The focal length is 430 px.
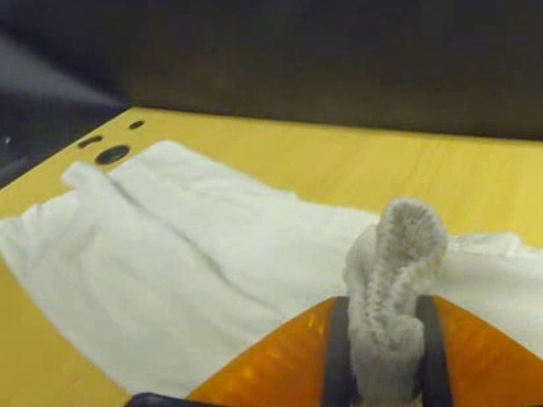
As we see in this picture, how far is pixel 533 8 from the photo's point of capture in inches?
10.22

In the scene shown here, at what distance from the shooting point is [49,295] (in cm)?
33.7

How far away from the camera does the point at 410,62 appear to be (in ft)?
1.265

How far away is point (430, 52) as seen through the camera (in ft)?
1.188

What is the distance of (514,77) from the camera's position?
1.088 ft

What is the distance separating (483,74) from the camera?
350mm

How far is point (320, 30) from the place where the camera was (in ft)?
1.341
